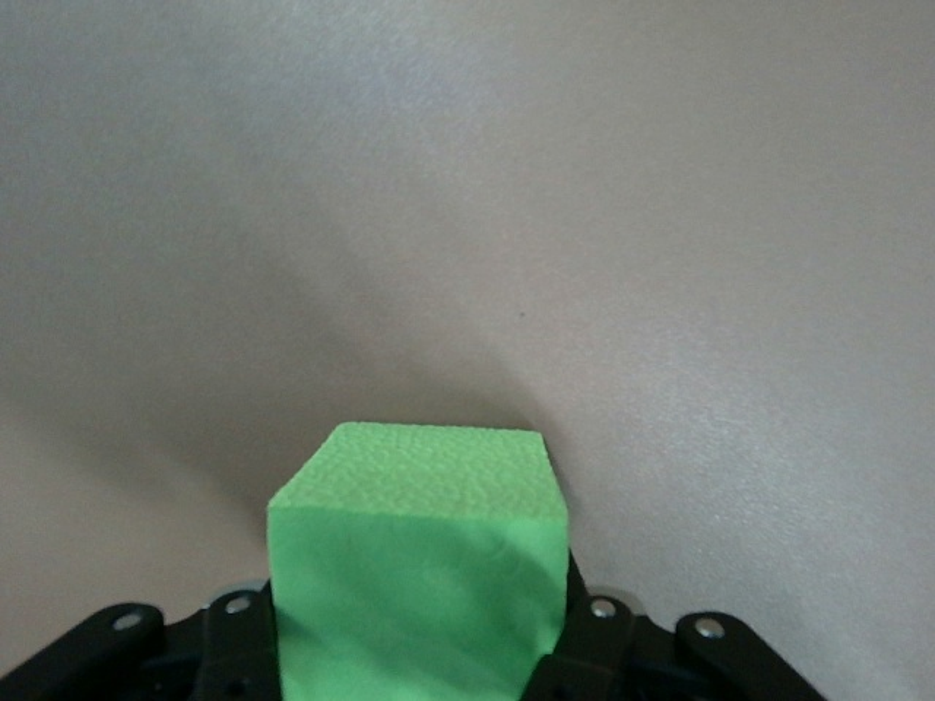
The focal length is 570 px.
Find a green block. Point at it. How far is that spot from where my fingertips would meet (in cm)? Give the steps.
Where the fingertips would meet: at (436, 570), depth ~ 16.4 cm
Green block: at (420, 536), depth ~ 10.8 cm
Ahead = object depth - fingertip depth = 10.8 - 16.4 = -5.6 cm
Right of the fingertips ~ 0.0 cm
Down from the fingertips ~ -2.8 cm
Distance = sqrt(ahead**2 + right**2 + down**2) = sqrt((-5.6)**2 + 0.0**2 + (-2.8)**2) = 6.3 cm
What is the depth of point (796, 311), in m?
0.160
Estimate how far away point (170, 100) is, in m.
0.157
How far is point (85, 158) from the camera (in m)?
0.160
